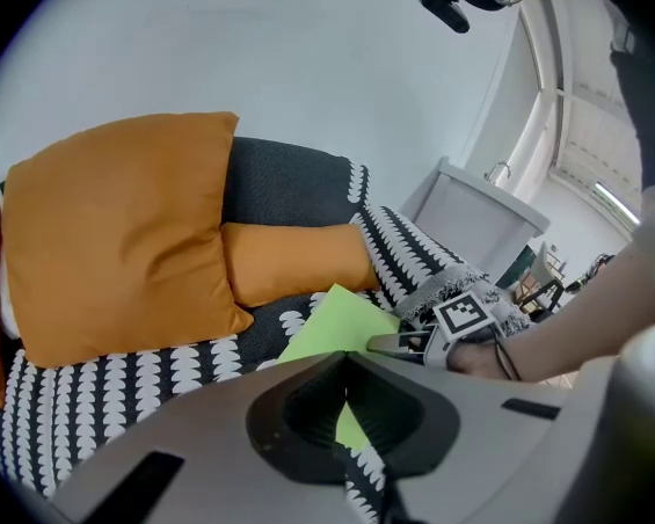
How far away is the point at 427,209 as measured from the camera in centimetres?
74.4

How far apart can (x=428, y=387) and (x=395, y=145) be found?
66.8cm

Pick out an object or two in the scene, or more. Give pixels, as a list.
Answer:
- sofa (118,395)

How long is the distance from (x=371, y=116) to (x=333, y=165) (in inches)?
8.10

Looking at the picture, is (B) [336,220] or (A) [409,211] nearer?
(B) [336,220]

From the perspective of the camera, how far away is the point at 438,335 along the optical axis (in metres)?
0.19

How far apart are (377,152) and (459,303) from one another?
51.3 cm

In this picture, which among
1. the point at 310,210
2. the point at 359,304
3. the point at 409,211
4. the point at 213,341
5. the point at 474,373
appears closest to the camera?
the point at 474,373

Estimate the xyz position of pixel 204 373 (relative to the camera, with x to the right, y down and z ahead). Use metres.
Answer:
(-0.184, 0.162, 0.204)

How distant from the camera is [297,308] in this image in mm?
341

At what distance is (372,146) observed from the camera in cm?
48.6

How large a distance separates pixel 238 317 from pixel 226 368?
0.08m

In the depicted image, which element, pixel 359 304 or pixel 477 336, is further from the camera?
pixel 359 304

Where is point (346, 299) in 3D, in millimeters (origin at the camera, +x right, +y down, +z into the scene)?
(36, 74, 338)

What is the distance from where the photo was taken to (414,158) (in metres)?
0.57

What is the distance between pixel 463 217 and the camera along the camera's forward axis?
60.7 cm

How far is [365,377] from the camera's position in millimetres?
82

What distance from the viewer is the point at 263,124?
33.9 centimetres
